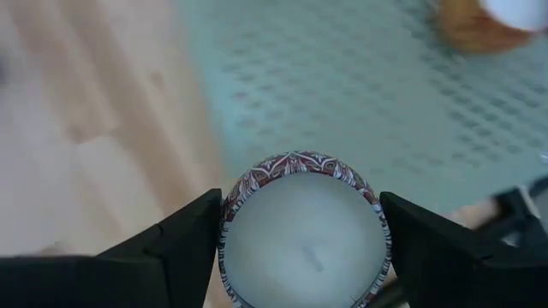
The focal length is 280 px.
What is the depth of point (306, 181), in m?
0.089
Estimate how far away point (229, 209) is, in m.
0.087
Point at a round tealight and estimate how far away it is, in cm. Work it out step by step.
Position in the image: (300, 239)
Edges: (220, 229), (389, 229)
Apparent span = 389 - 220 = 169 px
Real span ~ 5.5 cm
Distance = focal length * real span / apparent span = 280 * 5.5 / 169 = 9.1 cm
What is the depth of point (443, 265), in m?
0.070
